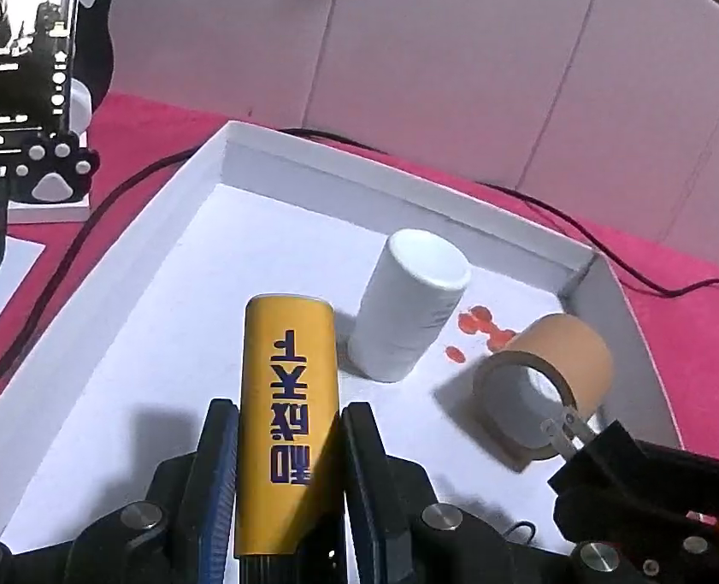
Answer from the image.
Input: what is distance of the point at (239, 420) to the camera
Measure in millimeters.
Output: 116
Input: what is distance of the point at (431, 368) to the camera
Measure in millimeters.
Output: 242
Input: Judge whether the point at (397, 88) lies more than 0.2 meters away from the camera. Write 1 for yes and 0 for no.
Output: 1
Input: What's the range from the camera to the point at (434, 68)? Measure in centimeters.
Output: 37.6
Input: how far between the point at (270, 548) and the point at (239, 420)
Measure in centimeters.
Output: 3.1
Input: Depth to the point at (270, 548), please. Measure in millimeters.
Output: 100
